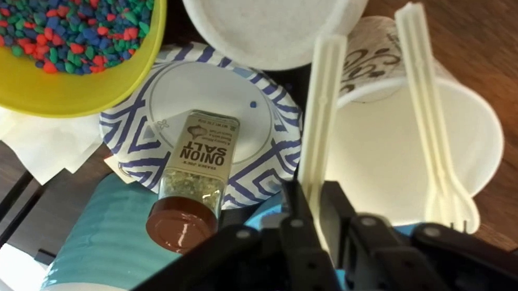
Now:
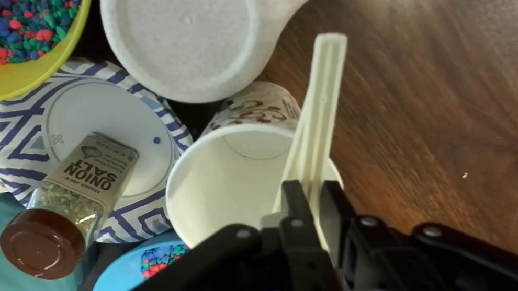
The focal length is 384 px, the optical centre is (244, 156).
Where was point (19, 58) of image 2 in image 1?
[114, 61]
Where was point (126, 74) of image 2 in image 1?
[214, 51]
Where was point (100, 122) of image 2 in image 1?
[196, 100]
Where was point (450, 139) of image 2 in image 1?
out of view
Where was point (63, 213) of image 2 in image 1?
[190, 196]
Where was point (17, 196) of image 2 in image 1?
[144, 183]
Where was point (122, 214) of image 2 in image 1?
[237, 181]
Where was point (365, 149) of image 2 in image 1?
[485, 60]
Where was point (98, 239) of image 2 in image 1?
[222, 207]
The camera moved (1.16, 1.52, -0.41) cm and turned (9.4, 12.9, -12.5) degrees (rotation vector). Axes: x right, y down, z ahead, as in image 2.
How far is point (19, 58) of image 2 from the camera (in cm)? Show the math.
Match in image 1: (114, 61)
Lens distortion: small
Without the rotation = (114, 61) rotated by (-9.4, -12.9, 12.5) degrees = (35, 82)
Parallax in y = 82 - 58 = 24 px
Pixels from centre = 82 - 156 = -74 px
Depth = (focal length · move down - pixels from centre · move ahead) / parallax = (384 · 1.52 - (-74) · (-0.41)) / 24 = (583.68 - 30.34) / 24 = 553.34 / 24 = 23.1 cm
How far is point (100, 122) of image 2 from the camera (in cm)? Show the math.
Match in image 1: (196, 100)
Lens distortion: small
Without the rotation = (196, 100) rotated by (-9.4, -12.9, 12.5) degrees = (113, 143)
Parallax in y = 143 - 122 = 21 px
Pixels from centre = 143 - 156 = -13 px
Depth = (focal length · move down - pixels from centre · move ahead) / parallax = (384 · 1.52 - (-13) · (-0.41)) / 21 = (583.68 - 5.33) / 21 = 578.35 / 21 = 27.5 cm
